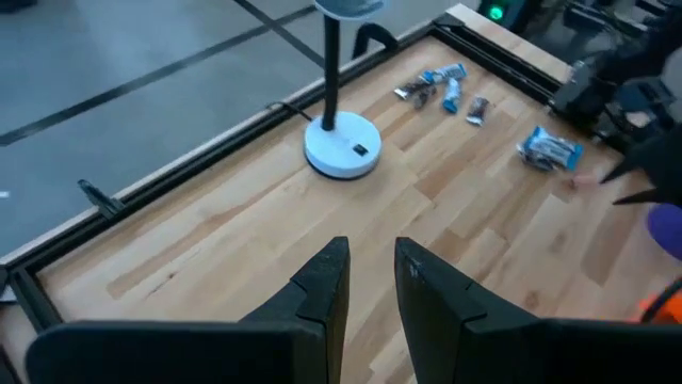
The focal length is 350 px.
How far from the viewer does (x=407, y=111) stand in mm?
659

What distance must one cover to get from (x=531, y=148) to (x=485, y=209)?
166mm

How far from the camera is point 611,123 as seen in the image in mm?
662

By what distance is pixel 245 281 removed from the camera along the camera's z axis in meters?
0.450

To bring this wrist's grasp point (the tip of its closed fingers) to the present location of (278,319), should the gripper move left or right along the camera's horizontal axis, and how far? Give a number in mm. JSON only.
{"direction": "left", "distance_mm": 21}

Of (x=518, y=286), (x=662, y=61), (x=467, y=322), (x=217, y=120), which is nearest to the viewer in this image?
(x=467, y=322)

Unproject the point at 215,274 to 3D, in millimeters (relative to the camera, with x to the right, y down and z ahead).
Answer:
(-167, 104, 450)

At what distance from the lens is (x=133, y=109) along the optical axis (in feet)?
5.652

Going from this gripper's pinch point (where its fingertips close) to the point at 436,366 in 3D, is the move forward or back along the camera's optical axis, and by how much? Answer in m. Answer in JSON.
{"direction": "back", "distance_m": 0.039}

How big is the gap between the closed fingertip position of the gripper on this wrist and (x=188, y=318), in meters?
0.389

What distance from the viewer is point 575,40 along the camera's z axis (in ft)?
7.674

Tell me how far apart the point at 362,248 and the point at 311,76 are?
1707mm

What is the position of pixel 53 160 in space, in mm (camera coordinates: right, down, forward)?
(-1284, -152, 1512)

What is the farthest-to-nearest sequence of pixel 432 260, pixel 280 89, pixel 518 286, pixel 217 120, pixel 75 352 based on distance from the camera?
pixel 280 89 > pixel 217 120 > pixel 518 286 > pixel 432 260 > pixel 75 352

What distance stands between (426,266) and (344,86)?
0.635 m

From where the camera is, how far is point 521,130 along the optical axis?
0.668 metres

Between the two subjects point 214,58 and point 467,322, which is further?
point 214,58

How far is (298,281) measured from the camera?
0.075m

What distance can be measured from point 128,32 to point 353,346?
2.387 metres

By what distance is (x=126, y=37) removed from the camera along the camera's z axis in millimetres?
2024

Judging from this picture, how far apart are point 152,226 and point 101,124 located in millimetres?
1529

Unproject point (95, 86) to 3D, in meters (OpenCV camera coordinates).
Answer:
(-1.295, -0.563, 1.782)

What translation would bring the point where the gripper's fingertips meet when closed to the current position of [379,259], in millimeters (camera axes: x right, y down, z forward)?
(41, 72, 379)

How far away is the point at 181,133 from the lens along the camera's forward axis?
5.478 feet

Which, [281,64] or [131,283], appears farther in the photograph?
[281,64]

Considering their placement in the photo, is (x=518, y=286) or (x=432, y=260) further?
(x=518, y=286)

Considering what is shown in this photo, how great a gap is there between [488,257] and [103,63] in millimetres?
2219
